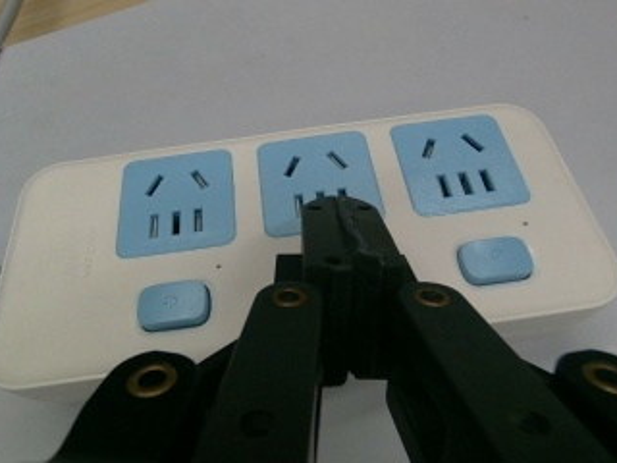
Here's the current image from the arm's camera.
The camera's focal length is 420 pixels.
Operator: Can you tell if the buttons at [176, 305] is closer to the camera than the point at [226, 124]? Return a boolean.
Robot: true
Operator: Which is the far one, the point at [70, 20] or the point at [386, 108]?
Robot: point at [70, 20]
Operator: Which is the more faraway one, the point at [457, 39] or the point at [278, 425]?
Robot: point at [457, 39]
